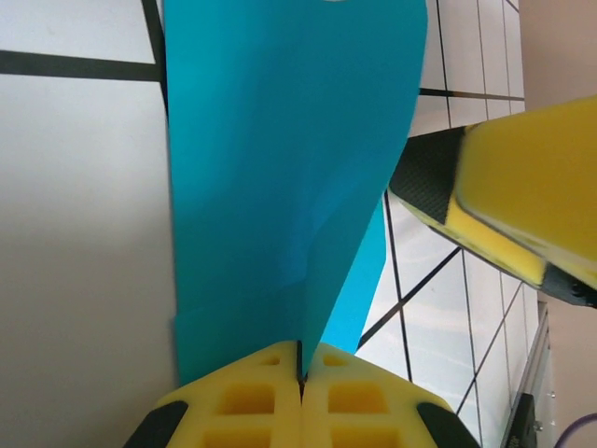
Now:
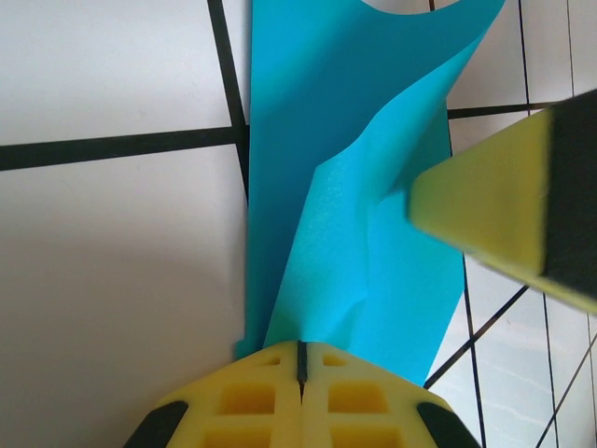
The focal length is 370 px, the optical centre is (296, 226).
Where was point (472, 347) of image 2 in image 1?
[401, 311]
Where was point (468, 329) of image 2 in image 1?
[397, 293]
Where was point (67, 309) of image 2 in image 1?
out of view
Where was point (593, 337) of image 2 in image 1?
[507, 307]
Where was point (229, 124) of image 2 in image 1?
[151, 61]
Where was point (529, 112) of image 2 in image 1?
[448, 98]
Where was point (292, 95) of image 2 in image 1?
[218, 42]
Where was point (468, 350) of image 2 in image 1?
[397, 313]
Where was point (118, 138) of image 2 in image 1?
[23, 54]
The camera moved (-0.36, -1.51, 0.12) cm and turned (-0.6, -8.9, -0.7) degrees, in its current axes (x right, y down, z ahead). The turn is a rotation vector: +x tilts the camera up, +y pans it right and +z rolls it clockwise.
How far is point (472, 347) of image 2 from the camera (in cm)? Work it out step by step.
In image 1: (401, 311)
Lens distortion: small
Without the rotation = (401, 311) rotated by (0.6, 8.9, 0.7) degrees = (465, 314)
Parallax in y = 314 - 347 = -33 px
Pixels from centre = 314 - 226 = 88 px
Depth = (focal length × move down - pixels from centre × move ahead) / parallax = (370 × (-1.51) - 88 × 0.12) / (-33) = (-558.7 - 10.56) / (-33) = -569.26 / (-33) = 17.3 cm
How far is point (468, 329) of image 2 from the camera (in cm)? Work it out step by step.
In image 1: (397, 293)
Lens distortion: small
Without the rotation = (397, 293) rotated by (0.6, 8.9, 0.7) degrees = (461, 294)
Parallax in y = 294 - 329 = -35 px
Pixels from centre = 294 - 226 = 68 px
Depth = (focal length × move down - pixels from centre × move ahead) / parallax = (370 × (-1.51) - 68 × 0.12) / (-35) = (-558.7 - 8.16) / (-35) = -566.86 / (-35) = 16.2 cm
